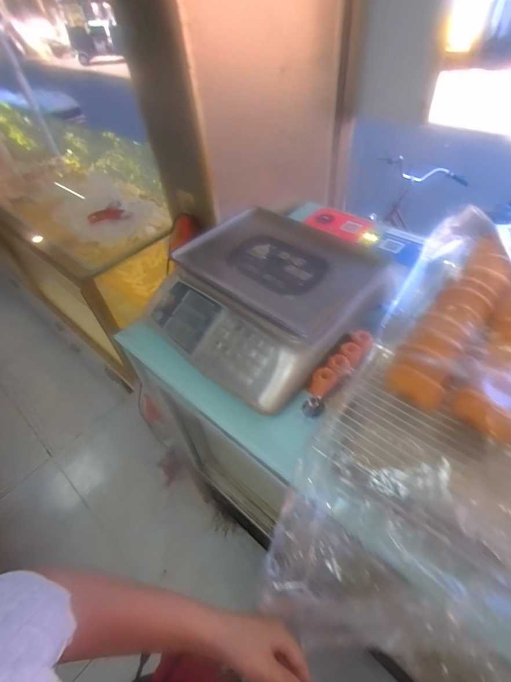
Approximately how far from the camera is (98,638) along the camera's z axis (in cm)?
32.3

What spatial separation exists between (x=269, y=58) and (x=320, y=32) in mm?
140

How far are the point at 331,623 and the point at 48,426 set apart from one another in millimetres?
1412

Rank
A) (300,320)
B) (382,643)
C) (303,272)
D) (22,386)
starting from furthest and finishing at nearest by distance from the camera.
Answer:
(22,386) → (303,272) → (300,320) → (382,643)

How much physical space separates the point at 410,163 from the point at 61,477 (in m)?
2.121

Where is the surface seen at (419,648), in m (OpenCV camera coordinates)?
(0.163, 0.306, 0.335)

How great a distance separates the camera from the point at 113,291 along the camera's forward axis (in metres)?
0.824

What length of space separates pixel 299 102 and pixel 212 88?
249mm

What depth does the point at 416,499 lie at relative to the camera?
14.05 inches

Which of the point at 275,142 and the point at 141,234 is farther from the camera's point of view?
the point at 141,234

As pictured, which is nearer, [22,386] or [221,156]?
[221,156]

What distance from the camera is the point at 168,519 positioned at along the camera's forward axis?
3.971 feet

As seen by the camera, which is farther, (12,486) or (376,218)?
(376,218)

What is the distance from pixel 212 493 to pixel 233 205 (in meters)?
0.966

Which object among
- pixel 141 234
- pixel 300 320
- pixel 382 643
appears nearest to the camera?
pixel 382 643

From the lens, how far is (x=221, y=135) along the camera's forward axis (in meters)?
0.627

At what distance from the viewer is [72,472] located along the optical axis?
4.450 ft

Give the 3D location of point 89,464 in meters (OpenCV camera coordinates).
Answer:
(-0.690, 0.514, 1.400)

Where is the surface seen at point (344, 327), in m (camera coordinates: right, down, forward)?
(0.138, -0.021, 0.522)

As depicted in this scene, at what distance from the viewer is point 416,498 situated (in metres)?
0.357

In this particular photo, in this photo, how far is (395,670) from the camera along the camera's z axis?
0.856 meters

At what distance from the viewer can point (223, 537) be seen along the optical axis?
1.194 meters

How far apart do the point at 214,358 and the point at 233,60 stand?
0.504m
